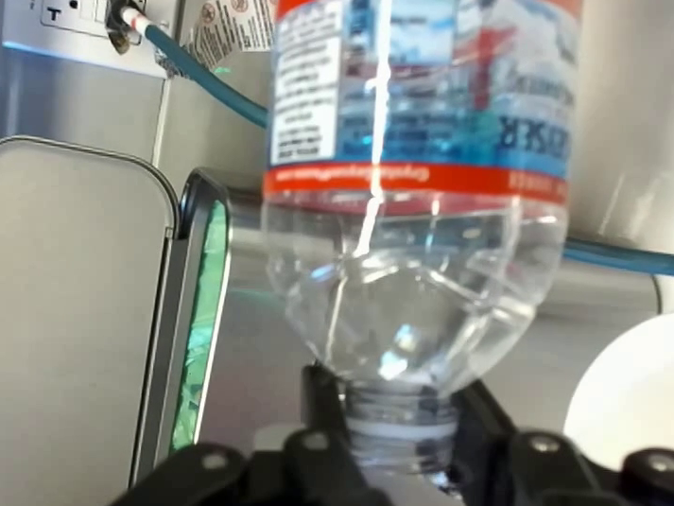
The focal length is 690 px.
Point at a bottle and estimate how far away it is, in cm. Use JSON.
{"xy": [421, 117], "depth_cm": 13.4}
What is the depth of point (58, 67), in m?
0.472
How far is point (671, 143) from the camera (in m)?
0.323
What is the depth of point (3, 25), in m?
0.453
